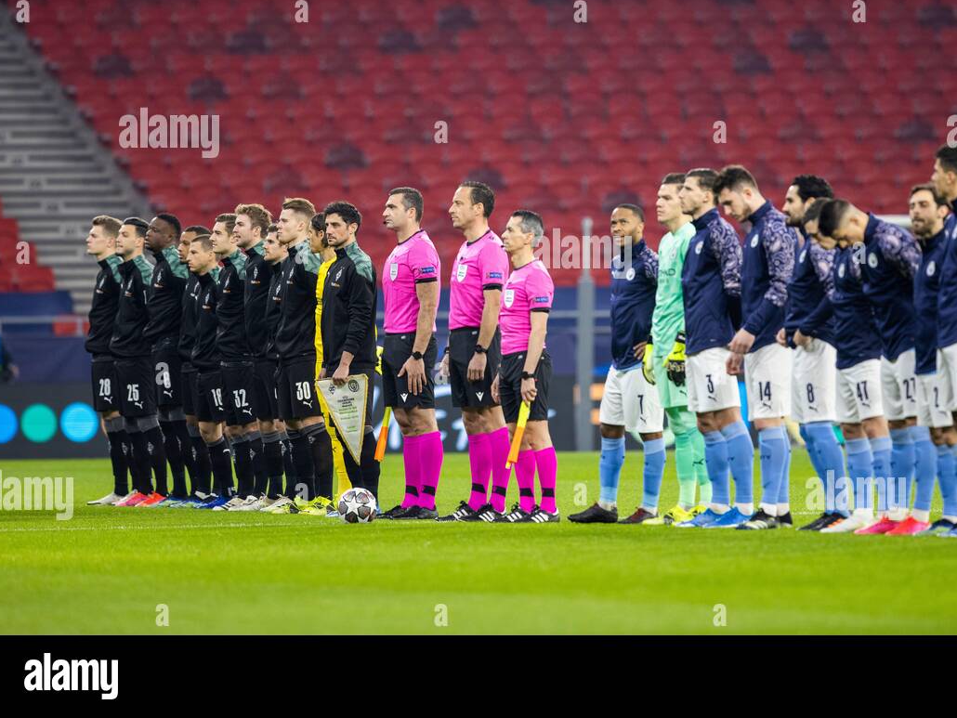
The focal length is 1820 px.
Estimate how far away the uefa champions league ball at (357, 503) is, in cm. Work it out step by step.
Edge pixels: (337, 505), (377, 505)
Actual span ≈ 27.1 cm
Span in the image = 377 - 337 = 40 px
Distance from the camera = focal length · actual span / span in the image = 1820 · 27.1 / 40 = 1233.0 cm
